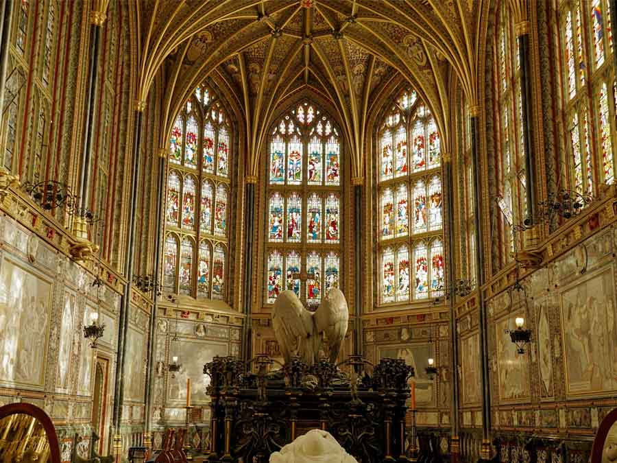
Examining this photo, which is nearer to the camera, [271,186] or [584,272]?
[584,272]

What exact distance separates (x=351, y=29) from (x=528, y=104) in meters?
13.3

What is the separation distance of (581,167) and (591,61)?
100 inches

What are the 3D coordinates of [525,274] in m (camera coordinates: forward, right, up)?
(20.78, 6.20, -1.23)

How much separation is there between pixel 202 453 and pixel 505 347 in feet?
44.9

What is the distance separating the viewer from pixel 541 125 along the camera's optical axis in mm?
20188

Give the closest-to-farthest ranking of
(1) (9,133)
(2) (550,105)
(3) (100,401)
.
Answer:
(1) (9,133) → (2) (550,105) → (3) (100,401)

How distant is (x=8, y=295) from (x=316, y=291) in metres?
20.2

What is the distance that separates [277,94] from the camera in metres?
35.4

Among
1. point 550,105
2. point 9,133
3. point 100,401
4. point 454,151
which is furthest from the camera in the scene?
point 454,151

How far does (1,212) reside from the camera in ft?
48.2

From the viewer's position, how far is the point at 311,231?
3506cm

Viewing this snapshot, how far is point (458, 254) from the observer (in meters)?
30.1

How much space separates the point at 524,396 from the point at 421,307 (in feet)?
34.2

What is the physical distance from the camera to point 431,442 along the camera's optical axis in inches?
950

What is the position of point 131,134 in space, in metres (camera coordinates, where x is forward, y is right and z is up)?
(27.16, -6.62, 3.61)

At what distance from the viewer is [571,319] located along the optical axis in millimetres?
17250

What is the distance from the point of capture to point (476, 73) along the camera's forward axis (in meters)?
27.0

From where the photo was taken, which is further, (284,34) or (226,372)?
(284,34)

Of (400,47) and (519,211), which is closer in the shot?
(519,211)

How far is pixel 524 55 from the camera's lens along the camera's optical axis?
69.2 ft

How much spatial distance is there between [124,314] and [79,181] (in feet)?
21.1

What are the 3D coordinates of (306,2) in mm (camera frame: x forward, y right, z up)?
(30609, -101, 9639)
